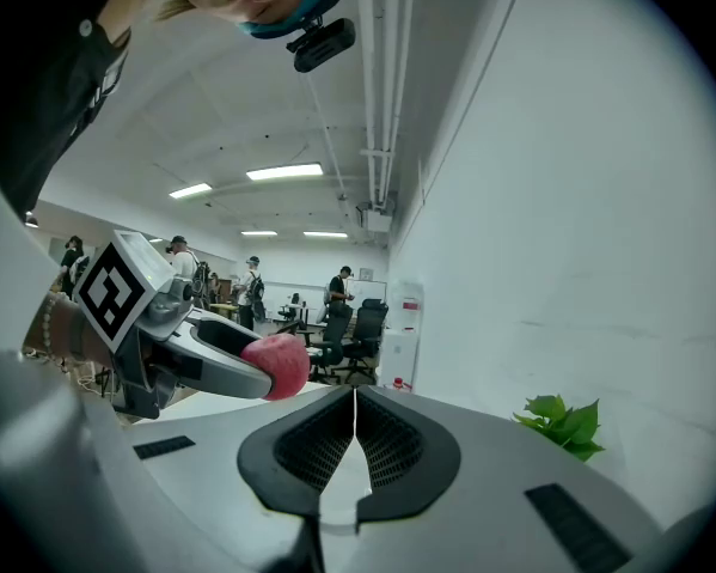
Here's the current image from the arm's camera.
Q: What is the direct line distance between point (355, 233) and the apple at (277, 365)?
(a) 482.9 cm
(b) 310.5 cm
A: a
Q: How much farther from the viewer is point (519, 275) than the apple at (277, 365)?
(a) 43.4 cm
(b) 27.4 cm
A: b
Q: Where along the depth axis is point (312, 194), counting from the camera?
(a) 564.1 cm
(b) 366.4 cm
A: b
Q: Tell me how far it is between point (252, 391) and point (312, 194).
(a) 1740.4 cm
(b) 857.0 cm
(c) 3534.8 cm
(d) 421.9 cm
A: d
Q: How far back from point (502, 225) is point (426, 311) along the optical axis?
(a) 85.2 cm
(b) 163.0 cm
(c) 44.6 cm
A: a
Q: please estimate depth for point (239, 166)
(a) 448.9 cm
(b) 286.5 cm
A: b
